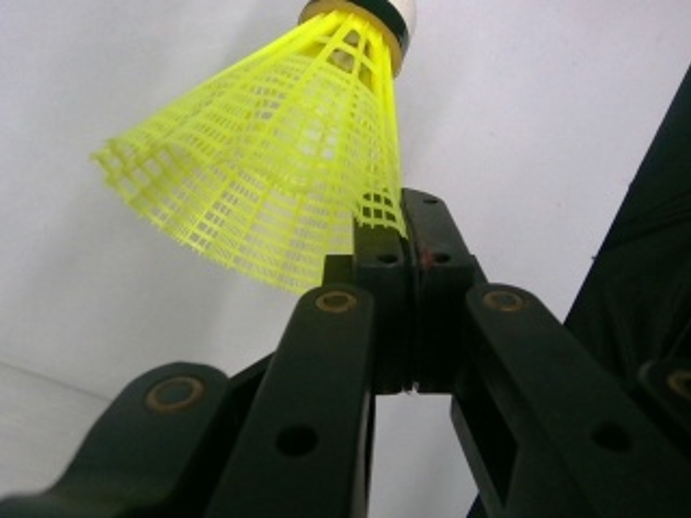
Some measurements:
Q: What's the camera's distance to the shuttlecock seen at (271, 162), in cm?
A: 11.0
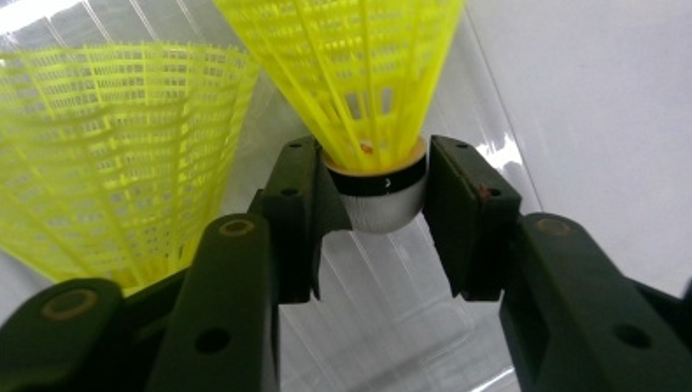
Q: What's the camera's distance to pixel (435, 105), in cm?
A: 11.7
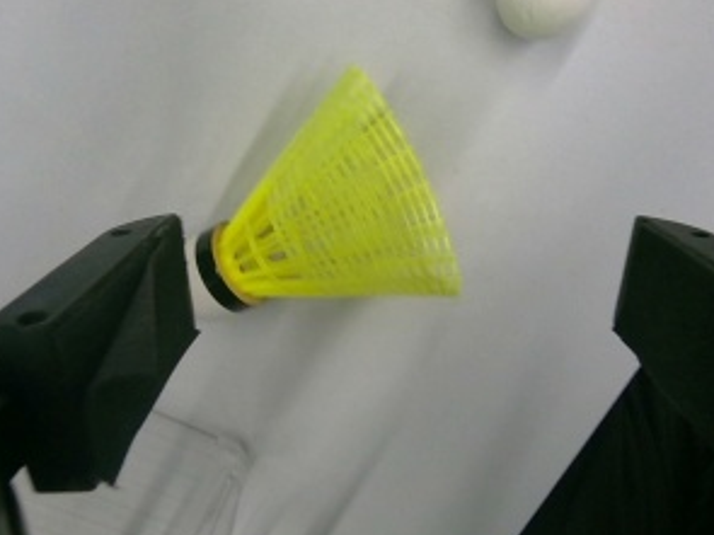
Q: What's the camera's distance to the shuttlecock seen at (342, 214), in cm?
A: 13.5
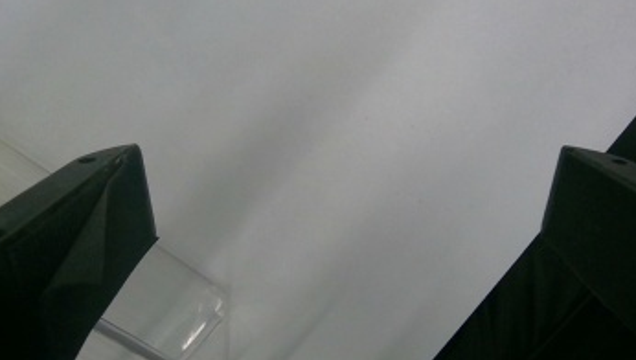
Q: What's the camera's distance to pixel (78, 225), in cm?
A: 6.5
